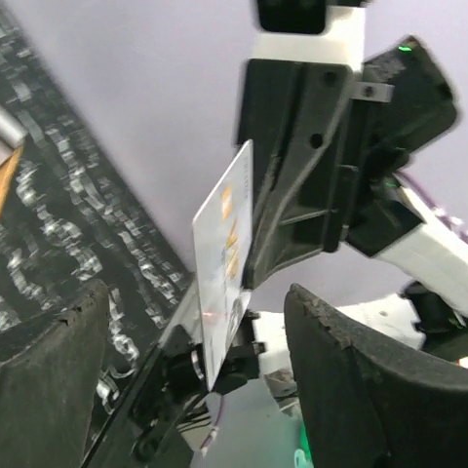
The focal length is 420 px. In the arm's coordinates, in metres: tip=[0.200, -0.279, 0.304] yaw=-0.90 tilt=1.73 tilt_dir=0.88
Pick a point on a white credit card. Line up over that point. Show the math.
White credit card: at (221, 224)
Where the gripper would land: (194, 288)
Error right in the picture ≈ -0.013 m, after correcting for the viewing angle (in raw pixels, the point is right of the landing spot)
Error up in the picture ≈ 0.006 m
Picture right, in the arm's axes = (cos(yaw), sin(yaw)) = (cos(-0.90), sin(-0.90)) = (0.622, -0.783)
Picture up, in the arm's axes = (-sin(yaw), cos(yaw)) = (0.783, 0.622)
Move = error right * picture right + error up * picture up = -0.013 * (0.622, -0.783) + 0.006 * (0.783, 0.622) = (-0.003, 0.014) m
Goal = tip + move = (0.200, -0.279) + (-0.003, 0.014) = (0.197, -0.265) m
Length of the move = sqrt((-0.003)^2 + 0.014^2) = 0.014 m
Already lined up (within 0.02 m)? 0.014 < 0.02, so yes
